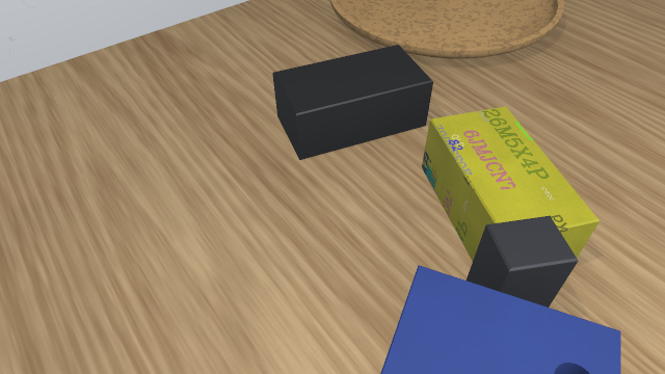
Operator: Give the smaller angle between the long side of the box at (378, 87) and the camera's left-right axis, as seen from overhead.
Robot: 21 deg.
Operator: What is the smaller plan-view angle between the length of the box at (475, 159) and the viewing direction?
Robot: 13 deg.
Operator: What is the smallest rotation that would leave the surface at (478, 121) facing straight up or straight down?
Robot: 0 deg.
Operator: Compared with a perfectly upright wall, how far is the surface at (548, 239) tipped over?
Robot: 90 deg.
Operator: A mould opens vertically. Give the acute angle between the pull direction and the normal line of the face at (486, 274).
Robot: 90 deg.
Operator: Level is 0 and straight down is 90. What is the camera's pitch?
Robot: 47 deg.
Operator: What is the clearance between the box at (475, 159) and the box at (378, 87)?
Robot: 3.3 cm.
